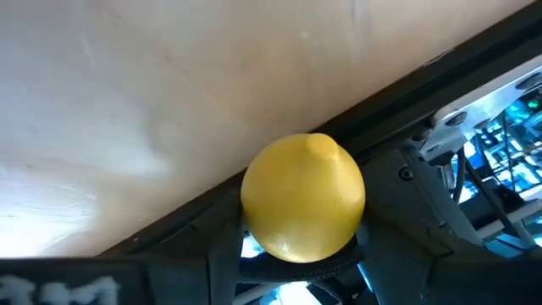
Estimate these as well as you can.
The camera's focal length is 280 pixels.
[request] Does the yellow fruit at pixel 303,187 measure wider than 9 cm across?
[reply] Nope
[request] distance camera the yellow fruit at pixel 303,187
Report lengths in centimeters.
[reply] 8.2 cm
